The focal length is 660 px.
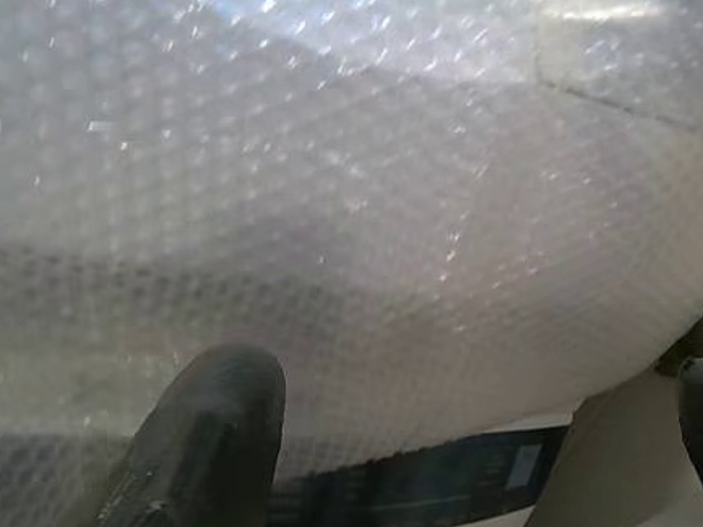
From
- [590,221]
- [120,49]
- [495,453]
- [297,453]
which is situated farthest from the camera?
[495,453]

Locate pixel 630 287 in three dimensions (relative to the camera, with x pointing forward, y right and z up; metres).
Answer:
(0.324, 0.143, -0.013)

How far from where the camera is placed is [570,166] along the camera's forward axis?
0.258 metres

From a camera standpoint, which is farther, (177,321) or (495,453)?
(495,453)

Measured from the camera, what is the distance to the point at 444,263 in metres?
0.264

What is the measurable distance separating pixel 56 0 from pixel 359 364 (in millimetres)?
177

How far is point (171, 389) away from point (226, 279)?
17.0cm

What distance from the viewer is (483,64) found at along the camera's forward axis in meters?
0.226

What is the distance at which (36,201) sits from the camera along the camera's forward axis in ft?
0.714

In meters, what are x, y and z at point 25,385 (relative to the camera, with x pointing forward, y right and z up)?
(0.258, -0.123, -0.047)

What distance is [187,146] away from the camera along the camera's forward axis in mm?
216

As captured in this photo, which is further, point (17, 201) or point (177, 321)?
point (177, 321)

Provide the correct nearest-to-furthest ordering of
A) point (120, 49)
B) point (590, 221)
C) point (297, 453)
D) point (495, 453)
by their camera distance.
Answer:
point (120, 49)
point (590, 221)
point (297, 453)
point (495, 453)

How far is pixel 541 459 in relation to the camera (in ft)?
1.586

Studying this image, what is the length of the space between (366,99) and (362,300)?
85 millimetres

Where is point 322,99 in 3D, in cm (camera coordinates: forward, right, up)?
(21.6, -0.9, 5.2)

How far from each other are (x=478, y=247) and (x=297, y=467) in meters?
0.167

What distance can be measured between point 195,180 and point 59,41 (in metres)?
0.055

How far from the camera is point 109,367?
26.5cm

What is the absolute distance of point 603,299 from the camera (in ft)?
1.050

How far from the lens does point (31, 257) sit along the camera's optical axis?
0.752 feet

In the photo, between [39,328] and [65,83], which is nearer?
[65,83]

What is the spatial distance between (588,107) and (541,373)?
0.519ft
